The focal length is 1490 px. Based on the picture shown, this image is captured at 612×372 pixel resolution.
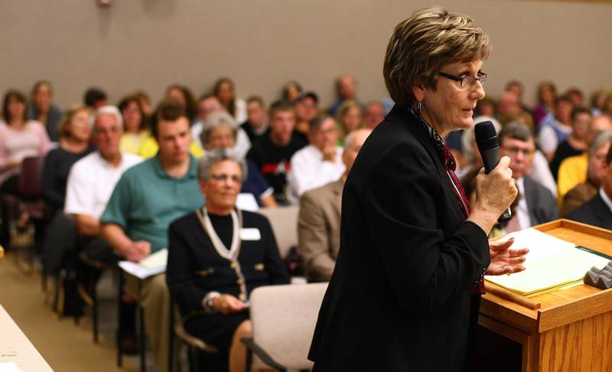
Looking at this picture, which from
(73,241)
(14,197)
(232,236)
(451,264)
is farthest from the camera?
(14,197)

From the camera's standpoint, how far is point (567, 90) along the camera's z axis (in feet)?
68.2

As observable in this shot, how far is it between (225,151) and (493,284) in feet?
14.5

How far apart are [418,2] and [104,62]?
4.48 meters

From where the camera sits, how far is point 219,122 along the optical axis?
10.3m

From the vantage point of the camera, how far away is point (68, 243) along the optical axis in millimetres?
9562

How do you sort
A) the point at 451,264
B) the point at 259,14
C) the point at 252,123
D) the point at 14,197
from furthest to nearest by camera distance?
the point at 259,14 → the point at 252,123 → the point at 14,197 → the point at 451,264

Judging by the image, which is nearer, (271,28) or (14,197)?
(14,197)

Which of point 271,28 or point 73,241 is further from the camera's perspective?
point 271,28

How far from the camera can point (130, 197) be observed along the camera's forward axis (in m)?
8.09

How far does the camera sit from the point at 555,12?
2178cm

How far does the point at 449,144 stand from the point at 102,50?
4.72 metres

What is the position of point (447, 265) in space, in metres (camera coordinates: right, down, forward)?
(0.27, 0.15, 2.82)

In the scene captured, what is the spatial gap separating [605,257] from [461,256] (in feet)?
2.59

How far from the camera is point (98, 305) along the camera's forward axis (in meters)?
10.2

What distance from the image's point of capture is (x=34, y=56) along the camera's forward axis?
17.0 meters

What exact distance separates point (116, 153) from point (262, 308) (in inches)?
184

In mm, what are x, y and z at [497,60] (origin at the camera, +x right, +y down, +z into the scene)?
(2751, -1807, 21391)

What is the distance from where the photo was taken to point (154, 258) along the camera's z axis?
7.52 meters

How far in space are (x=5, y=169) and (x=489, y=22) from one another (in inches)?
336

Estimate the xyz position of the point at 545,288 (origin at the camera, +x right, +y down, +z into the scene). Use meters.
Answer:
(0.52, 0.22, 3.25)

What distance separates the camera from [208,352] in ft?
22.9

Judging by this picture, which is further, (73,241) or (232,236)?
(73,241)
